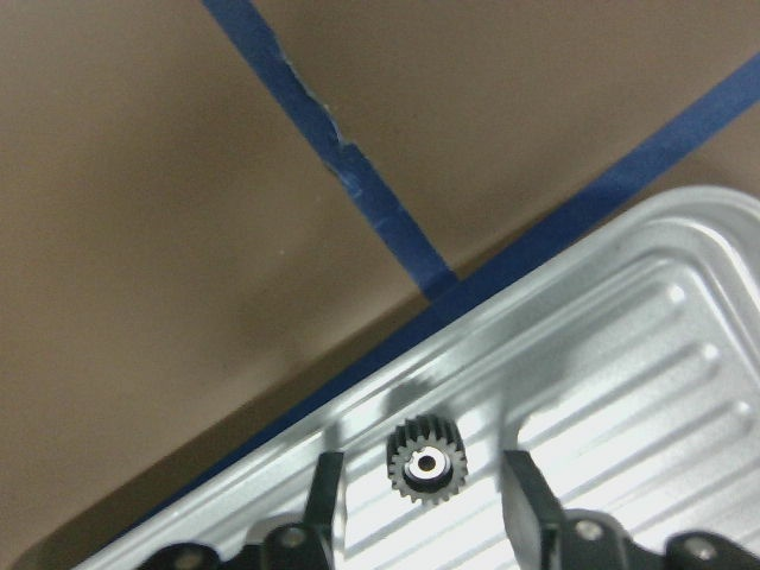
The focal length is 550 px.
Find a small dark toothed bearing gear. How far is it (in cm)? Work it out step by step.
Location: (425, 448)
Opposite edges: (427, 415), (427, 501)
Span in the image = 501 - 415 = 86 px
Physical span ~ 2.2 cm
Distance = focal length * physical span / span in the image = 550 * 2.2 / 86 = 14.1 cm
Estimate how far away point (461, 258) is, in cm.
14.9
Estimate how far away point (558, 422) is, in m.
0.15
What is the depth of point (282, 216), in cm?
14.8
